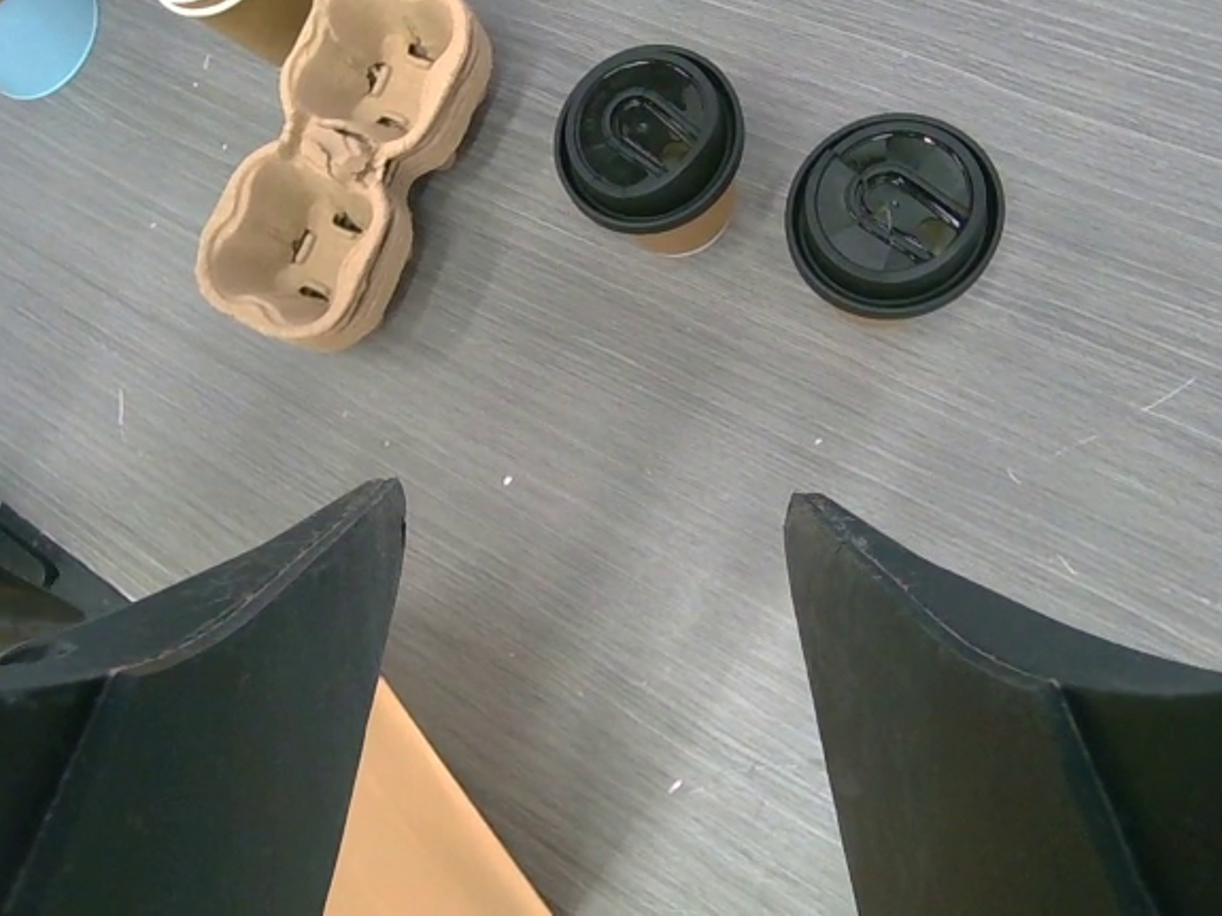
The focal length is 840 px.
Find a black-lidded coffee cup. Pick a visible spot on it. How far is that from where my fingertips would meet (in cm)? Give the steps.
Where the fingertips would meet: at (591, 505), depth ≈ 14.9 cm
Black-lidded coffee cup: at (653, 124), depth ≈ 37.6 cm
Forward = object depth − fingertip depth = 37.6 − 14.9 = 22.7 cm
Right of the fingertips ≈ 2.4 cm
Down from the fingertips ≈ -14.5 cm
Distance = √(forward² + right² + down²) = √(22.7² + 2.4² + (-14.5)²) = 27.0 cm
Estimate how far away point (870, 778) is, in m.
0.10
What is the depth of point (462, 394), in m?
0.49
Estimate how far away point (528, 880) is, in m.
0.44
